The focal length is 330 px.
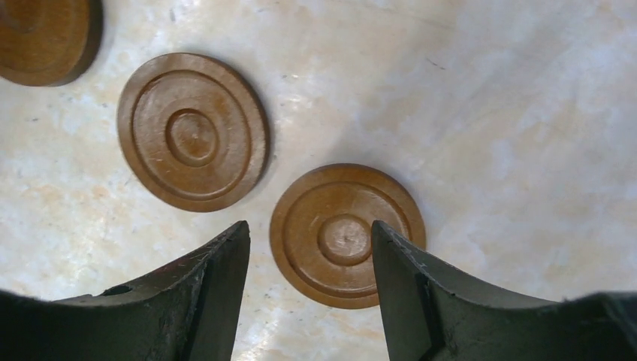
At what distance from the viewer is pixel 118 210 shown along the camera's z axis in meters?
0.262

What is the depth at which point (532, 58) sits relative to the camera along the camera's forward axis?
0.611 feet

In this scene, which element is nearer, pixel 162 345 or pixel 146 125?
pixel 162 345

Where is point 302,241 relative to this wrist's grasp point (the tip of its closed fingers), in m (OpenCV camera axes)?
(-0.008, 0.023, 0.089)

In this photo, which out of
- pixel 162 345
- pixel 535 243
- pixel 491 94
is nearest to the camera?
pixel 162 345

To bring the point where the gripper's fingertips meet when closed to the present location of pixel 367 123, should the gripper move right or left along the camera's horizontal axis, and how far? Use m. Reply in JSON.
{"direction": "right", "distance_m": 0.036}

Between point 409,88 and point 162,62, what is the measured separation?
159 millimetres

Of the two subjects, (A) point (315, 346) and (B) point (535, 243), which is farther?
(A) point (315, 346)

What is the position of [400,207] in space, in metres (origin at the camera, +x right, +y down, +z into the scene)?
(0.054, 0.016, 0.214)

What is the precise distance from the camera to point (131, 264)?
0.905 ft

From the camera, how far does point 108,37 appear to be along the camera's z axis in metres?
0.220

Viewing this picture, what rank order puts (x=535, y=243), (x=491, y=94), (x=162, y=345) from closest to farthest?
(x=162, y=345) < (x=491, y=94) < (x=535, y=243)

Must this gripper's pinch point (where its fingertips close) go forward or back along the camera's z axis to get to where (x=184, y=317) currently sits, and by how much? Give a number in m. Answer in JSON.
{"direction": "back", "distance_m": 0.077}

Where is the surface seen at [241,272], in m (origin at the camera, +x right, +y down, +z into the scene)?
(-0.030, 0.035, 0.128)

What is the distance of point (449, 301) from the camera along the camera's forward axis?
65mm

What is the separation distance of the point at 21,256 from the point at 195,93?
240mm

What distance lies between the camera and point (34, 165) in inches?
10.27

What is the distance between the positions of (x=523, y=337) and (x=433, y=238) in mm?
188

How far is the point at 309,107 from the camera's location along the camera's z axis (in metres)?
0.214

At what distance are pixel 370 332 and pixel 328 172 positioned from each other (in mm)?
138

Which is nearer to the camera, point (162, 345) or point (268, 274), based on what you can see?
point (162, 345)

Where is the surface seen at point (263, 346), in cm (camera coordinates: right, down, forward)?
(-4.8, 14.2, 28.0)

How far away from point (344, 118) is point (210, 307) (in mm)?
152

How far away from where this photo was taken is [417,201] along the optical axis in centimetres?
22.2

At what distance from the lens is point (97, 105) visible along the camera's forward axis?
23.7 centimetres

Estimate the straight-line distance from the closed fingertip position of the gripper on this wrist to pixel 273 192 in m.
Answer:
0.093

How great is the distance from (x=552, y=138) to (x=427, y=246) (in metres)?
0.103
